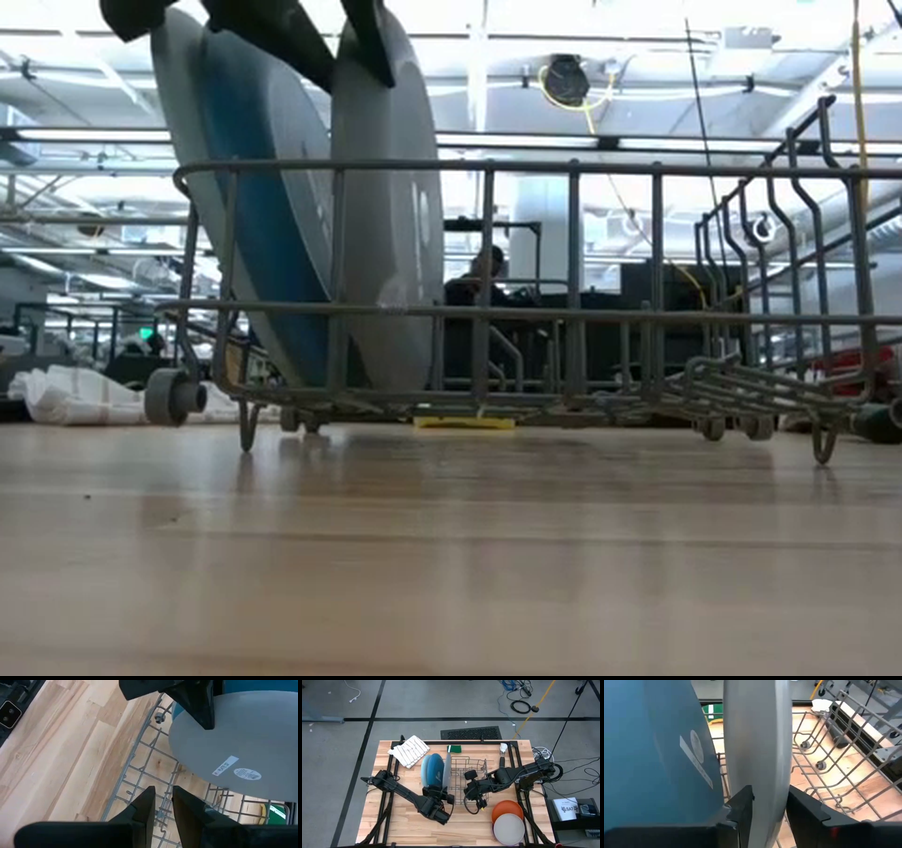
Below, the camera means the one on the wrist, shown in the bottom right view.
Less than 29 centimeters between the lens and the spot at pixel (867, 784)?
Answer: No
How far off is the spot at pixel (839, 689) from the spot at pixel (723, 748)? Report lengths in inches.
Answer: 130.4 inches
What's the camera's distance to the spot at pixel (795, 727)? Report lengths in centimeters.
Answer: 51.9 centimeters
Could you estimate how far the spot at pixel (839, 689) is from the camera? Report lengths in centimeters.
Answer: 285.1 centimeters
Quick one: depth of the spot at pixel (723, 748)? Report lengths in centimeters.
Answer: 38.5 centimeters
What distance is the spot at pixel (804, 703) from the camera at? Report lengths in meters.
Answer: 0.615 meters
